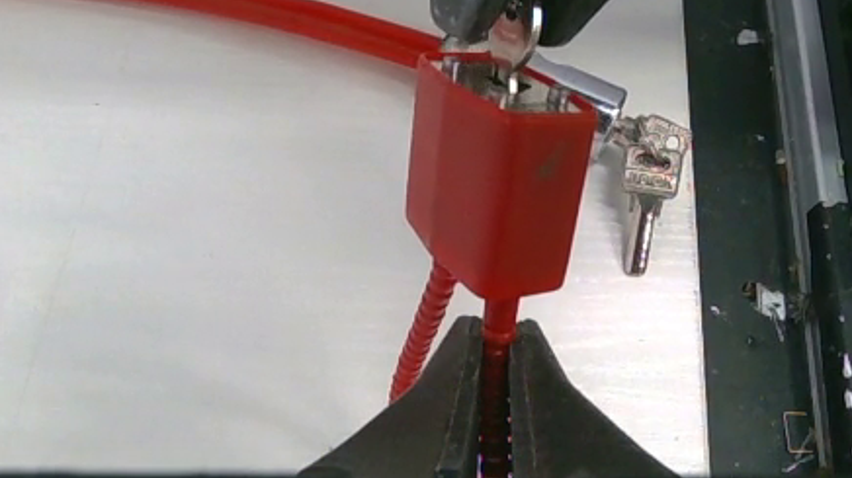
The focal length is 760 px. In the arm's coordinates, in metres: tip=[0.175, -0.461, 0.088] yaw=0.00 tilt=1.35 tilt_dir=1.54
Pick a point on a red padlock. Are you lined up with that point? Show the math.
Red padlock: pixel (501, 145)
Where the gripper would land if it went straight down: (493, 332)
Error right in the image ≈ -0.005 m
Error up in the image ≈ 0.009 m
Image right, in the arm's axes = (cos(yaw), sin(yaw)) = (cos(0.00), sin(0.00)) = (1.000, 0.000)
Image up, in the arm's axes = (-sin(yaw), cos(yaw)) = (0.000, 1.000)
Move = error right * image right + error up * image up = -0.005 * (1.000, 0.000) + 0.009 * (0.000, 1.000) = (-0.005, 0.009) m
New position = tip + move = (0.175, -0.461) + (-0.005, 0.009) = (0.170, -0.452) m
Distance to move = sqrt((-0.005)^2 + 0.009^2) = 0.010 m
Lined up (within 0.02 m)? 0.010 < 0.02, so yes
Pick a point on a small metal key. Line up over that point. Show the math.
Small metal key: pixel (653, 141)
Where the gripper would land if it went straight down: (493, 332)
Error right in the image ≈ 0.054 m
Error up in the image ≈ 0.084 m
Image right, in the arm's axes = (cos(yaw), sin(yaw)) = (cos(0.00), sin(0.00)) = (1.000, 0.000)
Image up, in the arm's axes = (-sin(yaw), cos(yaw)) = (0.000, 1.000)
Move = error right * image right + error up * image up = 0.054 * (1.000, 0.000) + 0.084 * (0.000, 1.000) = (0.054, 0.084) m
New position = tip + move = (0.175, -0.461) + (0.054, 0.084) = (0.229, -0.377) m
Distance to move = sqrt(0.054^2 + 0.084^2) = 0.100 m
Lined up before moving (within 0.02 m)? 0.100 >= 0.02, so no
